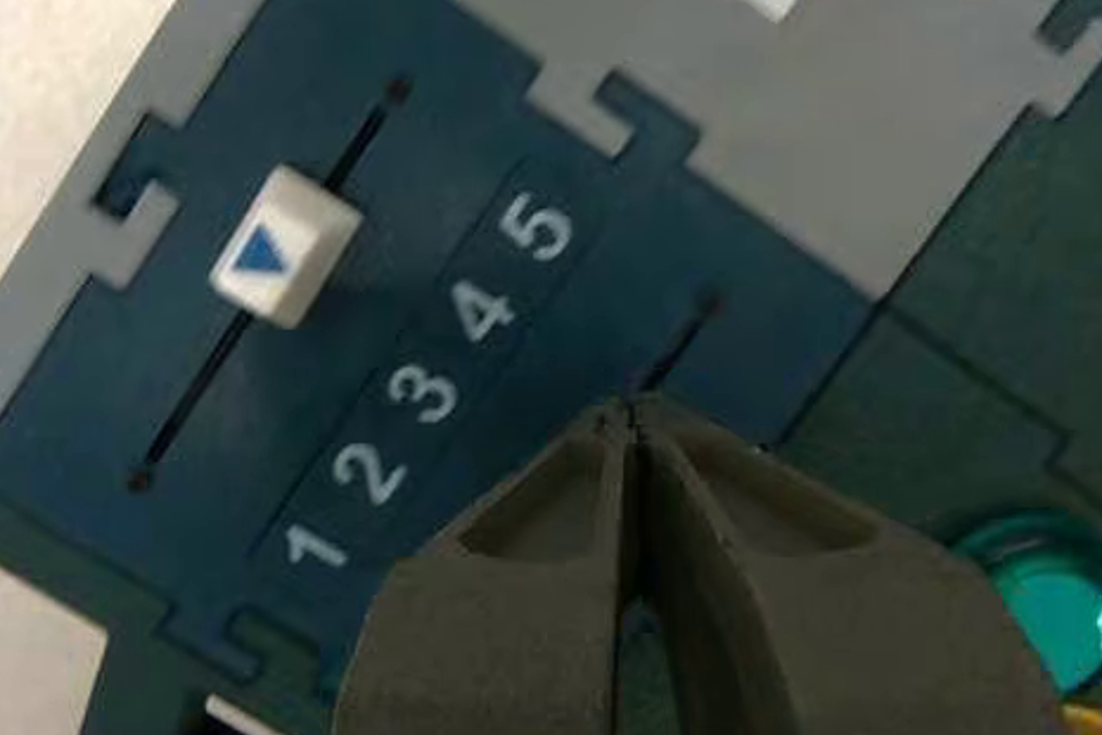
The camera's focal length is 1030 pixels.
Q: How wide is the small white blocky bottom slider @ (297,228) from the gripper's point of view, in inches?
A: 0.5 in
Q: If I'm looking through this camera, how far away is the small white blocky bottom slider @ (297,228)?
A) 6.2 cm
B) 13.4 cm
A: B) 13.4 cm
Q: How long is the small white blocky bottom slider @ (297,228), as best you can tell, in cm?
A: 1.9 cm
